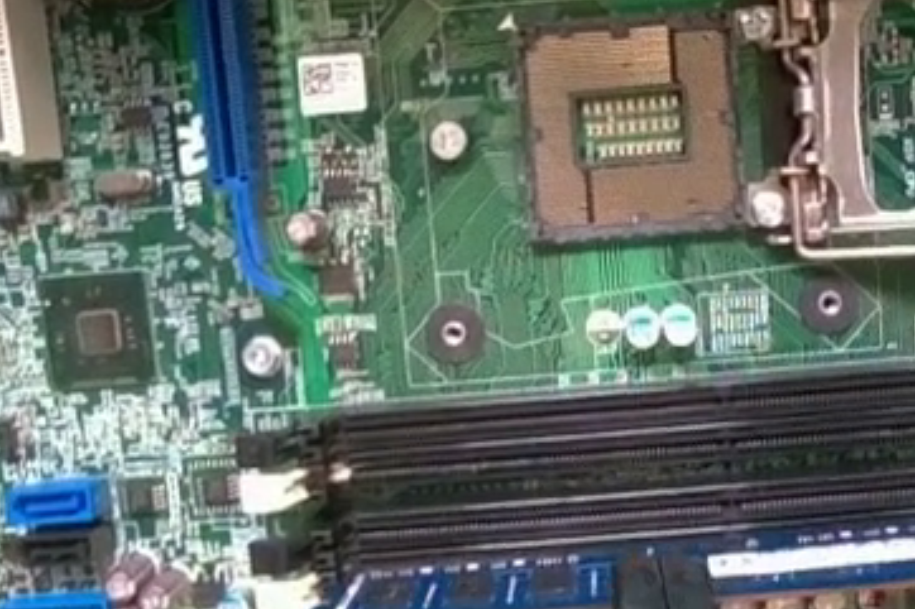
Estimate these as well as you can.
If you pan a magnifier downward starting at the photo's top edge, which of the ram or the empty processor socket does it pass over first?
the empty processor socket
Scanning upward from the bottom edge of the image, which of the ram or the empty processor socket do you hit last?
the empty processor socket
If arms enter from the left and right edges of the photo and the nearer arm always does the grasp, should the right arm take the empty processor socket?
yes
